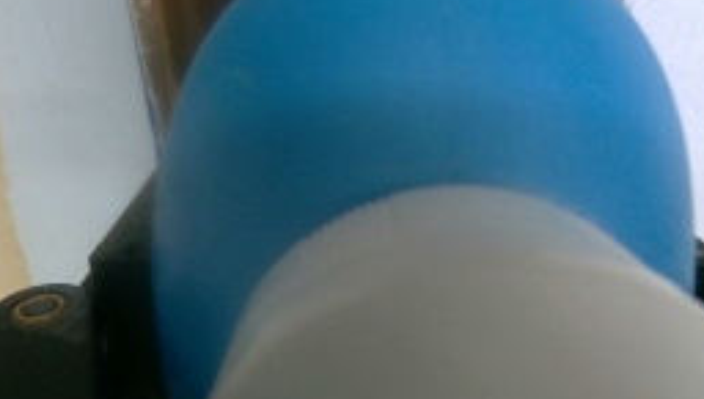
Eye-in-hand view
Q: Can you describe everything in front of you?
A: A blue bottle with a pale white or grey cap fills most of my view, seen from very close up. Dark gripper-like parts are visible at the sides, one of them with a round metal fastener. Behind the bottle there are pale surfaces and a brown strip near the top left.
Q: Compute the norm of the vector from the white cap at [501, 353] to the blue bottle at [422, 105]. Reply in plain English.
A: Roughly 33 mm.
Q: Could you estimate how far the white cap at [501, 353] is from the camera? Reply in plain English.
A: Approximately 52 mm.
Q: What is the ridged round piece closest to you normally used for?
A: It is normally used to close a container and keep its contents from spilling.
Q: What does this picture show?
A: It shows a close-up of a blue bottle with a pale cap, with dark mechanical parts beside it.
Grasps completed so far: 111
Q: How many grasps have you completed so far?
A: 111 grasps
